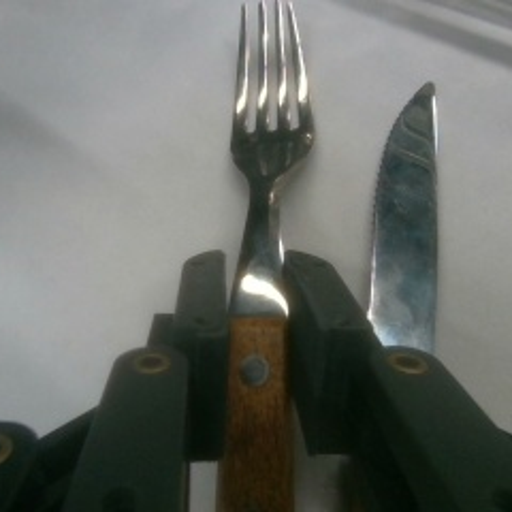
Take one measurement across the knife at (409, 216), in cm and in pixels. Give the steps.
Real size: about 1.5 cm
Endpoints: (374, 215), (436, 217)
Size in pixels = sqrt((436 - 374)^2 + (217 - 215)^2) = 62 px
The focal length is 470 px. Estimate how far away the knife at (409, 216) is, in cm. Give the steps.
Depth = focal length * real size / size in pixels = 470 * 1.5 / 62 = 11.4 cm
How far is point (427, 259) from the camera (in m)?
0.112
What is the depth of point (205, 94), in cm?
14.9
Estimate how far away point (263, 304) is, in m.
0.094
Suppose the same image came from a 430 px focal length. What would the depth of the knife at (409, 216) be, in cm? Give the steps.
Depth = focal length * real size / size in pixels = 430 * 1.5 / 62 = 10.4 cm
